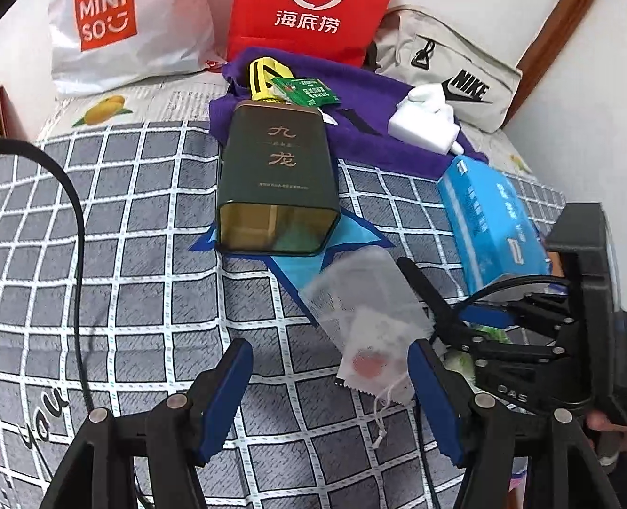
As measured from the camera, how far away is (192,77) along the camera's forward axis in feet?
1.099

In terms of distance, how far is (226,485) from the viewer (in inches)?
5.10

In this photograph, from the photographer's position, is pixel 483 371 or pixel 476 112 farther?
pixel 476 112

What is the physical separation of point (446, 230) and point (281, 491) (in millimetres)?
290

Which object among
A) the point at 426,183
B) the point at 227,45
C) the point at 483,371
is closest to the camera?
the point at 483,371

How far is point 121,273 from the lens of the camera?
18.1cm

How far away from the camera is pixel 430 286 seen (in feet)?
0.780

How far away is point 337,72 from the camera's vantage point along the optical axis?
387mm

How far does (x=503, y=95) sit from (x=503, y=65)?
0.070m

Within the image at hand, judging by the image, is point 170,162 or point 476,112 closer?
point 170,162

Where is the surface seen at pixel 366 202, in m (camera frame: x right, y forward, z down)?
(0.050, 0.271, -0.050)

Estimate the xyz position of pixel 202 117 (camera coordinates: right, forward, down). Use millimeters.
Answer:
(-130, 291, -159)

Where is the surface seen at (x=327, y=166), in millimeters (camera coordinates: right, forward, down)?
(10, 201, -64)

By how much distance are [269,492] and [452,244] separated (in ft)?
0.923

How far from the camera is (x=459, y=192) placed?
28.2 cm

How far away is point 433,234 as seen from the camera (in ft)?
0.922

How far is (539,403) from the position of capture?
107 millimetres

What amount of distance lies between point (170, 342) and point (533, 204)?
54.5cm

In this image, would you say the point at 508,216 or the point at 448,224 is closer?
the point at 508,216

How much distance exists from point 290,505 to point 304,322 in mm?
129

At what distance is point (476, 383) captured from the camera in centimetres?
14.7

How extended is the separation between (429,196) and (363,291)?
6.57 inches

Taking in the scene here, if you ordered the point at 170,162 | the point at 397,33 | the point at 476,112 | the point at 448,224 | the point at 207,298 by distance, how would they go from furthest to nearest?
the point at 476,112 → the point at 397,33 → the point at 448,224 → the point at 170,162 → the point at 207,298
